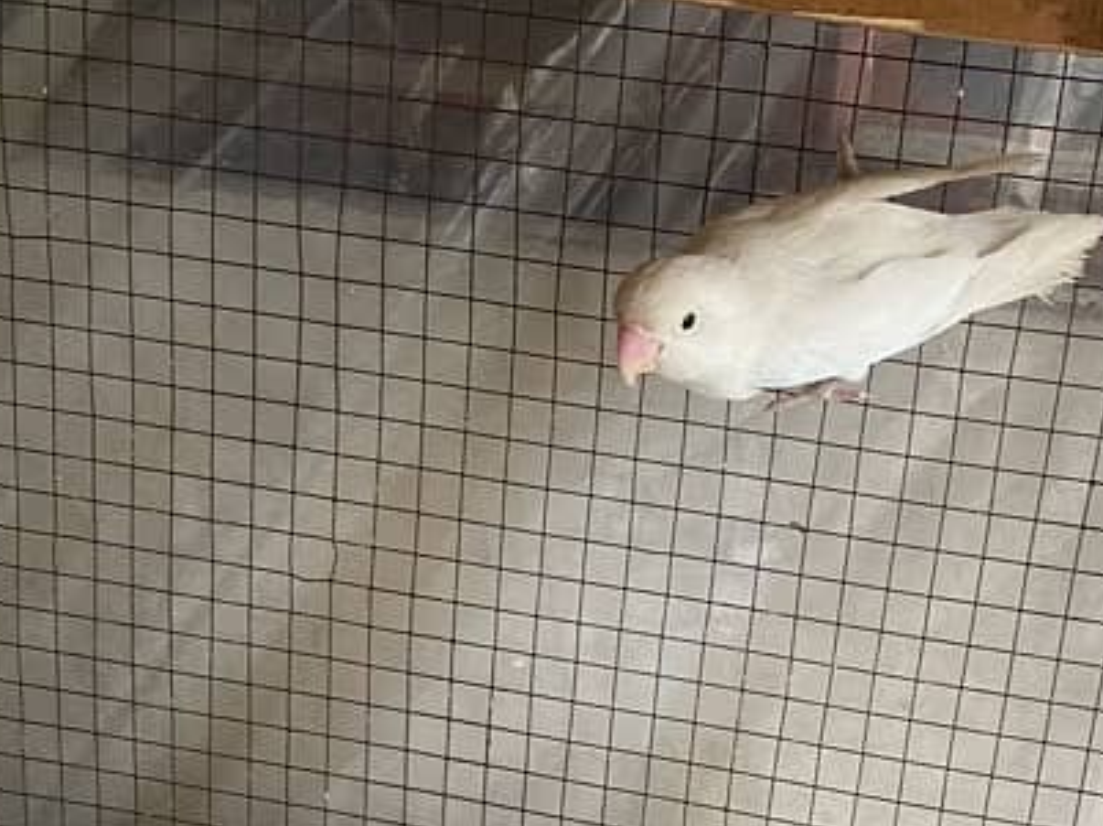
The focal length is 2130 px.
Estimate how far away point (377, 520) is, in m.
0.81
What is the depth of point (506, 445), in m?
0.78
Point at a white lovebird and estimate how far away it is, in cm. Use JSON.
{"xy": [832, 284], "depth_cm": 61.4}
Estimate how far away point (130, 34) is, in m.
0.76
